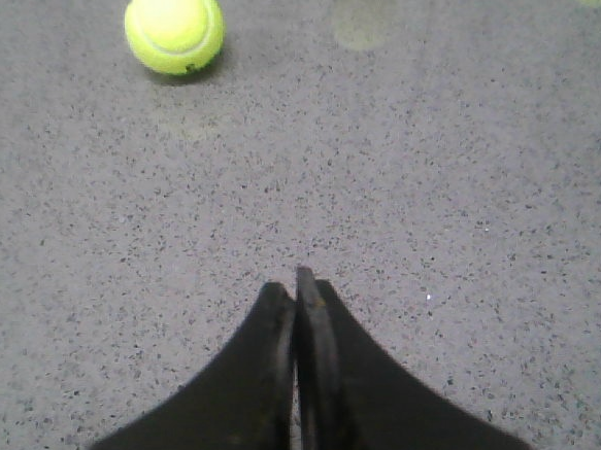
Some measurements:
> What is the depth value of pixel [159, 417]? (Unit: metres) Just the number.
0.065
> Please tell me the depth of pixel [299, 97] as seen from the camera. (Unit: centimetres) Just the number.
35.8
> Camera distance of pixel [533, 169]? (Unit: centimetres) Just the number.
30.6
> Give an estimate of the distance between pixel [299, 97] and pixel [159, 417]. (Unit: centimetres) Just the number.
31.6
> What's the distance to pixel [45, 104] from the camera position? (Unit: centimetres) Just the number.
36.3
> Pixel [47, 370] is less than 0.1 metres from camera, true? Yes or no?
no
